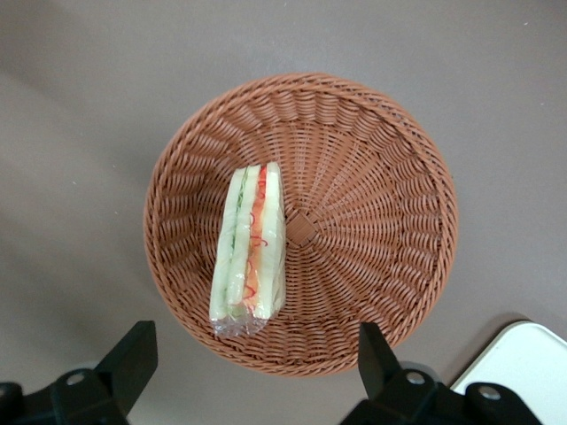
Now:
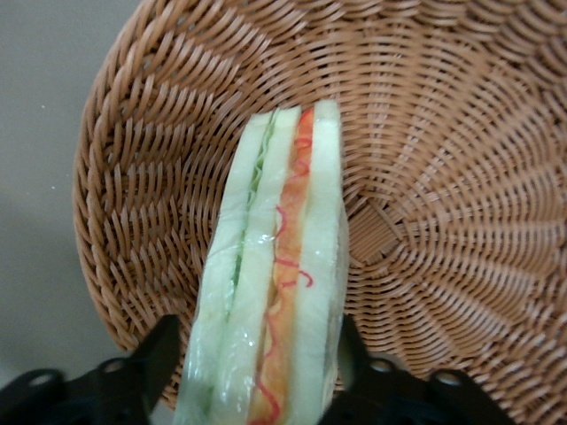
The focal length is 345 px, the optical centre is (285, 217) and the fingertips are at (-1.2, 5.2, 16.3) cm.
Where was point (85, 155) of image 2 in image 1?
[153, 192]
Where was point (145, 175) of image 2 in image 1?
[179, 202]
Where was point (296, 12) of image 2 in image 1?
[256, 120]
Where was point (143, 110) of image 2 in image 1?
[181, 169]
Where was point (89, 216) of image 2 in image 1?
[153, 223]
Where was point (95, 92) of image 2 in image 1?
[160, 162]
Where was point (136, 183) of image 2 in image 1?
[175, 207]
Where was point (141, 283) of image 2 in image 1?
[176, 263]
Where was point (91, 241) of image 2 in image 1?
[153, 237]
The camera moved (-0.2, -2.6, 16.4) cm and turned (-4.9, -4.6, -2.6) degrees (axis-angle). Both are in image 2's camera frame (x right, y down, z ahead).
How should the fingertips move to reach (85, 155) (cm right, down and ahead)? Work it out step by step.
In image 1: (153, 192)
Lens distortion: small
With the camera's turn undone = (153, 192) rotated by (4.9, 4.6, 2.6) degrees = (185, 158)
Shift in x = 185 − 85 = 100 px
Pixels from centre = 185 − 285 = -100 px
Depth = (focal length × move right − pixels from centre × move ahead) / shift = (345 × (-0.2) − (-100) × 16.4) / 100 = (-69 − (-1640)) / 100 = 1571 / 100 = 15.7 cm
Right of the camera = (x − centre x) × depth / focal length = (85 − 285) × 15.7 / 345 = -9.1 cm
Down from the camera = (y − centre y) × depth / focal length = (155 − 217) × 15.7 / 345 = -2.8 cm
Offset = (right, down, depth) − fingertips = (-9.1, -2.8, 15.7) − (-1.2, 5.2, 16.3) = (-7.9, -8.0, -0.6) cm
If I closed now, would that point be between the fingertips? no
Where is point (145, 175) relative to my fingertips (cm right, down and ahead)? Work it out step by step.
In image 1: (179, 202)
Lens distortion: small
With the camera's turn undone = (179, 202) rotated by (4.9, 4.6, 2.6) degrees = (209, 169)
Shift in x = 209 − 145 = 64 px
Pixels from centre = 209 − 285 = -76 px
Depth = (focal length × move right − pixels from centre × move ahead) / shift = (345 × (-0.2) − (-76) × 16.4) / 64 = (-69 − (-1246.4)) / 64 = 1177.4 / 64 = 18.4 cm
Right of the camera = (x − centre x) × depth / focal length = (145 − 285) × 18.4 / 345 = -7.5 cm
Down from the camera = (y − centre y) × depth / focal length = (175 − 217) × 18.4 / 345 = -2.2 cm
Offset = (right, down, depth) − fingertips = (-7.5, -2.2, 18.4) − (-1.2, 5.2, 16.3) = (-6.3, -7.4, 2.1) cm
If I closed now, would that point be between the fingertips? no
